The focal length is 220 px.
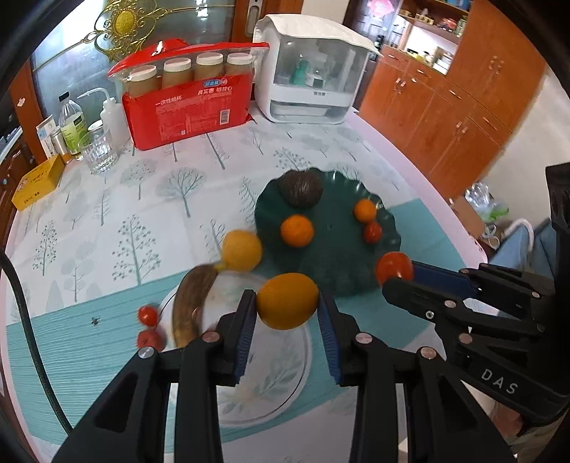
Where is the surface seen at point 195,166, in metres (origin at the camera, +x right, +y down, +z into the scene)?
(-0.172, -0.146, 0.385)

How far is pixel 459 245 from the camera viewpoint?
1.314ft

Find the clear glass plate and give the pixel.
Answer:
(270,388)

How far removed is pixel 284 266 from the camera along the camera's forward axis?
280mm

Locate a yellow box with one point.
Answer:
(37, 181)

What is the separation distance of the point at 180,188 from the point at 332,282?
0.974 ft

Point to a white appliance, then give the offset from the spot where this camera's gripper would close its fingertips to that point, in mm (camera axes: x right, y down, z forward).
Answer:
[310, 71], offset (64, -444, 278)

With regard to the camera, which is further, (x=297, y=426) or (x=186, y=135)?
(x=186, y=135)

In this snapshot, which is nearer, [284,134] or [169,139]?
[169,139]

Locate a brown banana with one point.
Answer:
[190, 302]

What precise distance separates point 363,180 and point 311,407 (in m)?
0.431

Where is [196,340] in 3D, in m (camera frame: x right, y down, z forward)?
(-0.034, 0.038, 0.073)

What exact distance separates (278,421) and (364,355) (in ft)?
0.704

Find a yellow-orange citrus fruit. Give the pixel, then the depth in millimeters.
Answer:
(286, 301), 110 millimeters

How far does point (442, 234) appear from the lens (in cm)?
40.4

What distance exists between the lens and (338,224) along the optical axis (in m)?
0.350

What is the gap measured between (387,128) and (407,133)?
0.791 feet

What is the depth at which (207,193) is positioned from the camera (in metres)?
0.352

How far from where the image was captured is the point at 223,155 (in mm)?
414

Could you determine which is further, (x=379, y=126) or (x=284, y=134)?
(x=379, y=126)

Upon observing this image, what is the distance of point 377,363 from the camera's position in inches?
2.43

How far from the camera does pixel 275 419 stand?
0.195m
